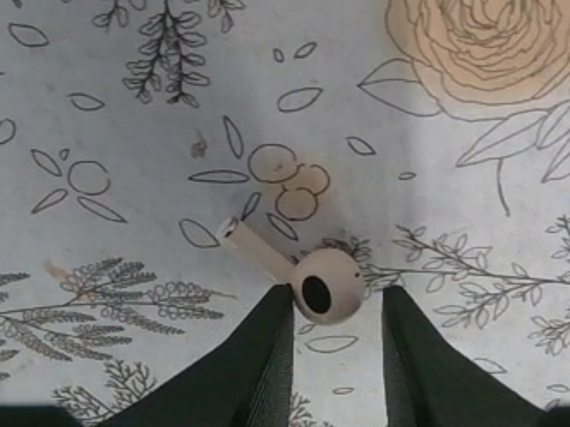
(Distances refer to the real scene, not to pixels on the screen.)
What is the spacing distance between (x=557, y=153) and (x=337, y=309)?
5.4cm

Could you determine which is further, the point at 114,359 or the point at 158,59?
the point at 114,359

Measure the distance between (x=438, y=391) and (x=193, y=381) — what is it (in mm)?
31

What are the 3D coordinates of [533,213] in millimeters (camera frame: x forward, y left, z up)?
(145, -50, 0)

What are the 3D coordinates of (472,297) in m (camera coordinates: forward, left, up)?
(0.156, -0.041, -0.018)

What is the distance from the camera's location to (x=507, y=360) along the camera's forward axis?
0.535 feet

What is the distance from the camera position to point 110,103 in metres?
0.141

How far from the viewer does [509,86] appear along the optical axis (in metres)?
0.133

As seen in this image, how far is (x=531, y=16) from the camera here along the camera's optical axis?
0.126 m

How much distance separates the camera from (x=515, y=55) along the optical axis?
0.130m

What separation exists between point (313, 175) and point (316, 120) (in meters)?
0.012

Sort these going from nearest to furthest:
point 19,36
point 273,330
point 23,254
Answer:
point 273,330
point 19,36
point 23,254

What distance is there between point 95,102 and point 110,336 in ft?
0.182

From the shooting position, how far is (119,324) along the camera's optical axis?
16.7 cm

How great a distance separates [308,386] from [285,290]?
0.128 feet

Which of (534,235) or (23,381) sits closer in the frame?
(534,235)

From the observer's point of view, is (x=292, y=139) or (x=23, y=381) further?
(x=23, y=381)

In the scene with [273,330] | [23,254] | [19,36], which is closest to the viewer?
[273,330]

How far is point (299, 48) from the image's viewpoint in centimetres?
13.3

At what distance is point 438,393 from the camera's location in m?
0.088

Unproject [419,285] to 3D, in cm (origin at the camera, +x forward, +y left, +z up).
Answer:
(15.5, -2.9, -1.5)

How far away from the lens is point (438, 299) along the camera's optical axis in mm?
157

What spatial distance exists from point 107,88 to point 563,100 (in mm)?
85
